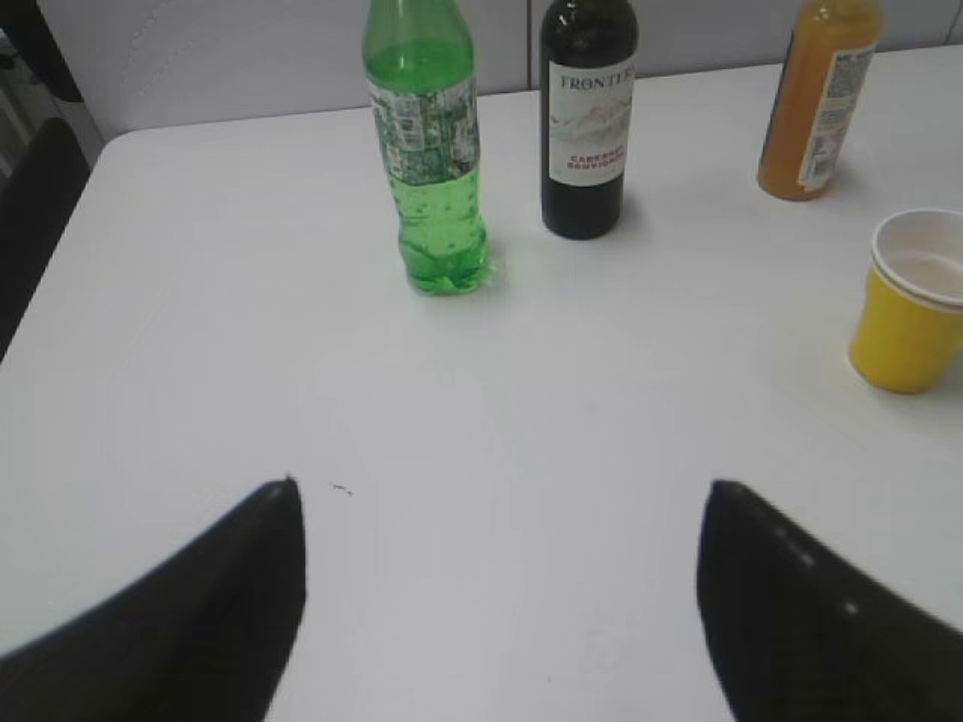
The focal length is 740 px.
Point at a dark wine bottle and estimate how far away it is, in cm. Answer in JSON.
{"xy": [590, 36], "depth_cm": 42.6}
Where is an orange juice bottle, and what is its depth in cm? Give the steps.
Position in the image: (837, 30)
Edges: (779, 82), (853, 107)
Span in pixels = sqrt((853 - 779)^2 + (107 - 82)^2) = 78 px
Real span ≈ 5.1 cm
Distance from the camera = focal length * real span / span in pixels = 740 * 5.1 / 78 = 48.4 cm
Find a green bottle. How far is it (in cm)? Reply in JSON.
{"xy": [419, 53], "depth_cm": 38.6}
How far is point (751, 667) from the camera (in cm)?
10.0
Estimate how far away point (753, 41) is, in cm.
69.2
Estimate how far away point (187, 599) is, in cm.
8.2
